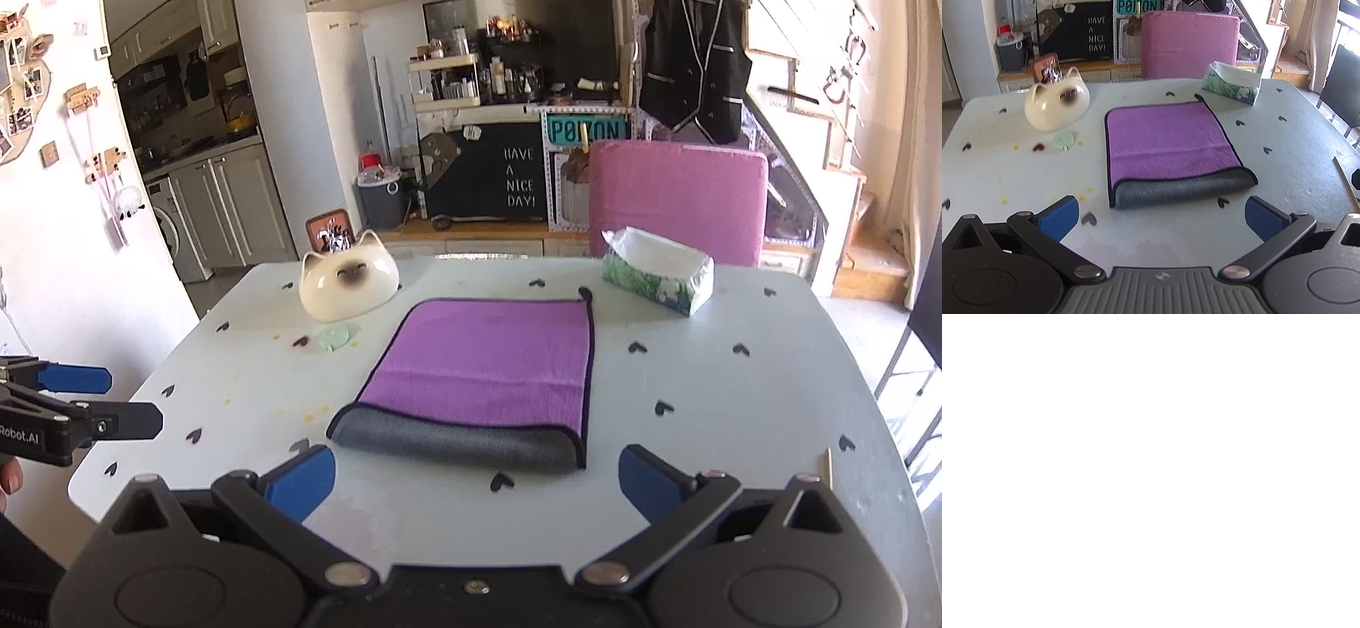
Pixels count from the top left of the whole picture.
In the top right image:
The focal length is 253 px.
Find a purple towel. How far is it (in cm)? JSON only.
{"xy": [1168, 141], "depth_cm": 58.3}
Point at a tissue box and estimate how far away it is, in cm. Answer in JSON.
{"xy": [1232, 87], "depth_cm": 72.4}
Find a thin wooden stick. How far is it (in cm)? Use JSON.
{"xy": [1346, 183], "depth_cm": 51.4}
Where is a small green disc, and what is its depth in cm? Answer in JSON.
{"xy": [1064, 137], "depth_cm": 55.5}
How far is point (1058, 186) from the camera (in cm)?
46.2
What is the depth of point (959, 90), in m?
1.67
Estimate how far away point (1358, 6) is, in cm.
175.5
